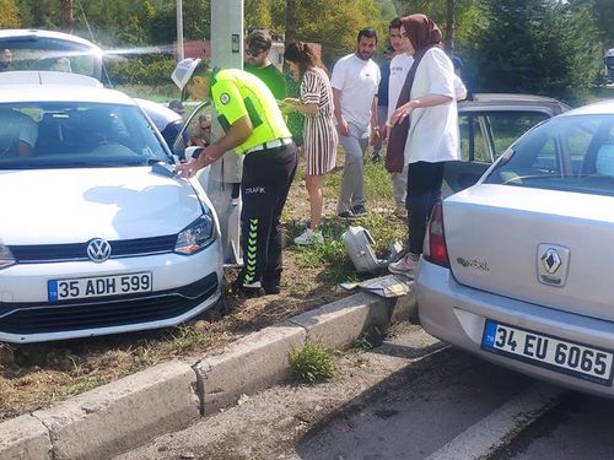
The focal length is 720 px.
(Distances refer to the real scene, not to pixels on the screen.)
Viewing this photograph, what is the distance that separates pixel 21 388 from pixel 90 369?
36 cm

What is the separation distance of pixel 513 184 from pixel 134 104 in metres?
3.01

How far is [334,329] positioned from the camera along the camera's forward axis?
4281mm

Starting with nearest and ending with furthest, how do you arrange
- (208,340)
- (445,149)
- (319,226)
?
1. (208,340)
2. (445,149)
3. (319,226)

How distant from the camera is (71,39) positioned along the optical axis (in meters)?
7.89

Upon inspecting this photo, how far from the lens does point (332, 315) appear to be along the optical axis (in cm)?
431

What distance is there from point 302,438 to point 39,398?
125cm

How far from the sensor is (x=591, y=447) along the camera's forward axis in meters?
3.29

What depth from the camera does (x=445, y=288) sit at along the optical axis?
3.64m

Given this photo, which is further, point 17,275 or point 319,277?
point 319,277

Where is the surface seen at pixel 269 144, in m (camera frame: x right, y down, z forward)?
(-0.24, -0.55, 4.59)

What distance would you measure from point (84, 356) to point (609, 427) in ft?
8.79

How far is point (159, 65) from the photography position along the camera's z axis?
47049mm

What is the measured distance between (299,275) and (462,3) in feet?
93.8

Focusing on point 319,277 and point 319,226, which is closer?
point 319,277

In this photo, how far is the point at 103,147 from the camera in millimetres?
4996

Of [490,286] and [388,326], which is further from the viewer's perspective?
[388,326]

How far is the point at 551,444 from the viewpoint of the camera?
3.31 metres

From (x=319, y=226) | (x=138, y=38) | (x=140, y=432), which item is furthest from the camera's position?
(x=138, y=38)

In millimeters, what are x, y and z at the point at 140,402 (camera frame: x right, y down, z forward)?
(-765, 797, 3276)

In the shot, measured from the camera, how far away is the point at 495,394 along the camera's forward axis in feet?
12.5

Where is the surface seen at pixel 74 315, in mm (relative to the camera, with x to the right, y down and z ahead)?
(-1245, 460, 3794)

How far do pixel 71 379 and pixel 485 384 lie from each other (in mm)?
2176
